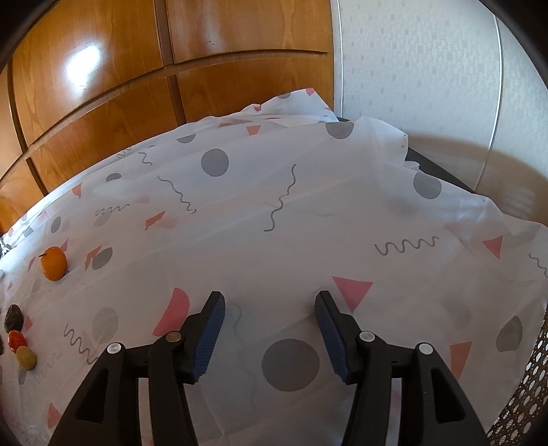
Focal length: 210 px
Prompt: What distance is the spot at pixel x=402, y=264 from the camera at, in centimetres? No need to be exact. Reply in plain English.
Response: The camera sees the spot at pixel x=402, y=264 at a depth of 13 cm.

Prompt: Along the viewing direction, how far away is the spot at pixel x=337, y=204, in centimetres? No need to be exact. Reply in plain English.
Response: The spot at pixel x=337, y=204 is at a depth of 18 cm.

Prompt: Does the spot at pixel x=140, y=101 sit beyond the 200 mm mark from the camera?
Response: yes

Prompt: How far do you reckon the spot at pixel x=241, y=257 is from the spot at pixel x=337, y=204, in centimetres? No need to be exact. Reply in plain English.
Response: The distance separating the spot at pixel x=241, y=257 and the spot at pixel x=337, y=204 is roughly 10 cm.

